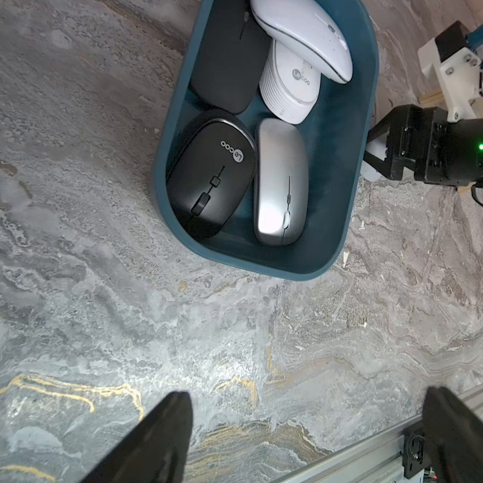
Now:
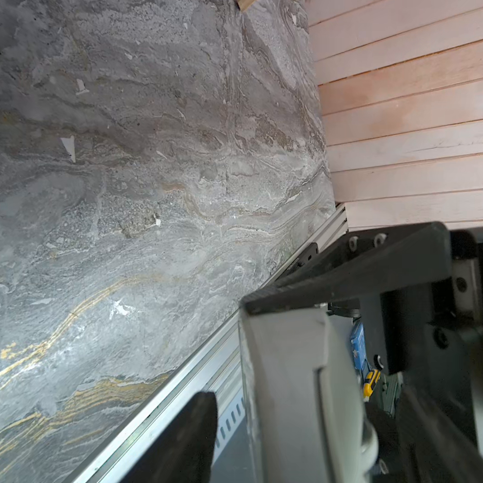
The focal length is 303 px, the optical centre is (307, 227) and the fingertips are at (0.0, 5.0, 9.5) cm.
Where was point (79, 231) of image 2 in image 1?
[329, 311]
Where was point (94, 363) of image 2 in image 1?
[301, 408]
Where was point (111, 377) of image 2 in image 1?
[303, 427]
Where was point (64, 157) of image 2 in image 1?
[341, 263]
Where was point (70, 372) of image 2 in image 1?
[290, 406]
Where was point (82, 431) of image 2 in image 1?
[276, 458]
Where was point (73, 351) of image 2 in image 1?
[297, 391]
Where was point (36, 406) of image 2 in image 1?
[269, 418]
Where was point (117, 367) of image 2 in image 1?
[308, 422]
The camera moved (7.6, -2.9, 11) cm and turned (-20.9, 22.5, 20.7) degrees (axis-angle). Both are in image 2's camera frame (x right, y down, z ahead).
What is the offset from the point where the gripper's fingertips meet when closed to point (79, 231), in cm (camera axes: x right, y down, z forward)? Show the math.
In image 1: (329, 311)
Lens distortion: small
Without the rotation = (329, 311) rotated by (20.9, -22.5, -20.7) degrees = (218, 209)
Shift in x = 218 - 79 = 139 px
Pixels from centre = 218 - 307 = -89 px
Depth = (focal length · move right - pixels from centre · move ahead) / shift = (303 · 7.6 - (-89) · 11) / 139 = (2302.8 - (-979)) / 139 = 3281.8 / 139 = 23.6 cm
Right of the camera = (x - centre x) · depth / focal length = (79 - 307) · 23.6 / 303 = -17.8 cm
Down from the camera = (y - centre y) · depth / focal length = (231 - 227) · 23.6 / 303 = 0.3 cm
From the fingertips = (right, down, depth) - fingertips = (-17.8, 0.3, 23.6) - (0.0, 5.0, 9.5) = (-17.8, -4.7, 14.1) cm
Is that point where the fingertips would close? no
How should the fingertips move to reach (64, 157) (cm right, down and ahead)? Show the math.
In image 1: (341, 263)
Lens distortion: small
Without the rotation = (341, 263) rotated by (20.9, -22.5, -20.7) degrees = (210, 159)
Shift in x = 210 - 64 = 146 px
Pixels from centre = 210 - 307 = -97 px
Depth = (focal length · move right - pixels from centre · move ahead) / shift = (303 · 7.6 - (-97) · 11) / 146 = (2302.8 - (-1067)) / 146 = 3369.8 / 146 = 23.1 cm
Right of the camera ≈ -18.6 cm
Down from the camera ≈ -5.0 cm
From the fingertips = (right, down, depth) - fingertips = (-18.6, -5.0, 23.1) - (0.0, 5.0, 9.5) = (-18.6, -10.0, 13.6) cm
Is that point where the fingertips would close? no
